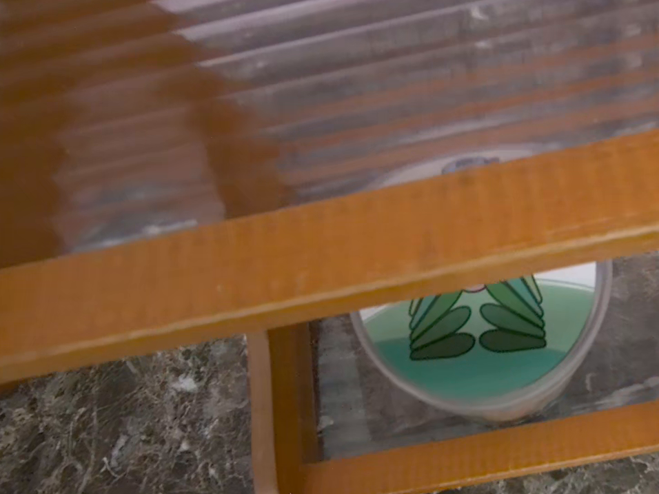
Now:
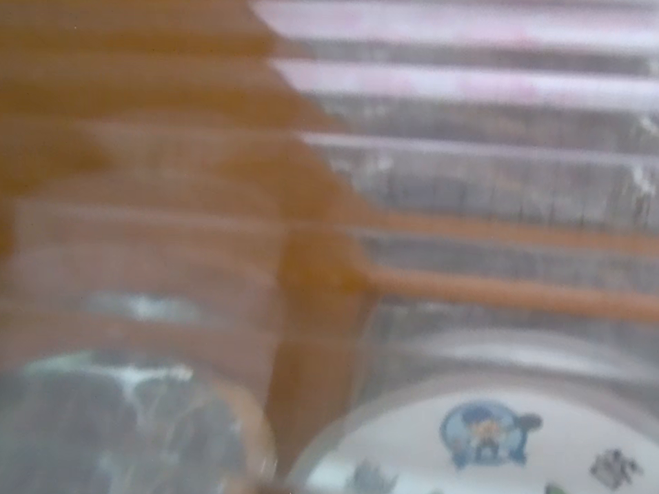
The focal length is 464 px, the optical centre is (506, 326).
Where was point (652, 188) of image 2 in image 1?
[485, 16]
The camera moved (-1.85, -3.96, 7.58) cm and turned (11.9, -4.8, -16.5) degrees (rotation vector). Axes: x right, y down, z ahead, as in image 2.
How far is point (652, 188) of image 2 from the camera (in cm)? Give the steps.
Same point in image 1: (485, 16)
Lens distortion: small, but non-square pixels can throw off triangulation
Estimated depth: about 21.4 cm
